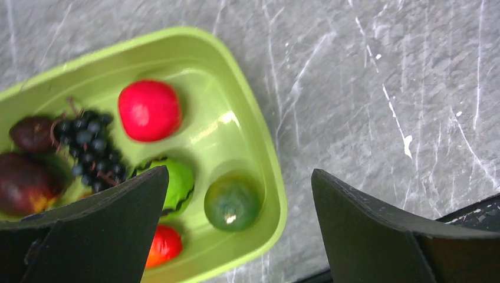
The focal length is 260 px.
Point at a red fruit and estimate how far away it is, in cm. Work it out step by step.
Pixel: (148, 109)
Opposite edges: (142, 79), (158, 140)
Span in the image = √((158 - 142)² + (140 - 79)²) = 63 px
Actual span ≈ 7.2 cm
Distance = focal length · actual span / span in the image = 260 · 7.2 / 63 = 29.7 cm
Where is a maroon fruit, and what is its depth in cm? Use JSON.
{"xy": [23, 183], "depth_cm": 29.9}
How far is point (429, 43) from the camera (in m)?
0.348
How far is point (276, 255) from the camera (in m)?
0.381
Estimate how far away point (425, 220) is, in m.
0.078
